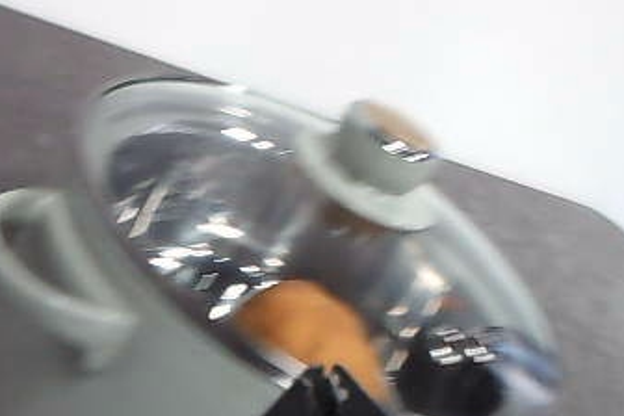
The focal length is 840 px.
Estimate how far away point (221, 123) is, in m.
0.434
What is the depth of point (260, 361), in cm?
26.8
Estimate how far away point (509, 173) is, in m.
1.171
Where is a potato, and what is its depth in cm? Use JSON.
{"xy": [307, 327], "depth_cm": 36.4}
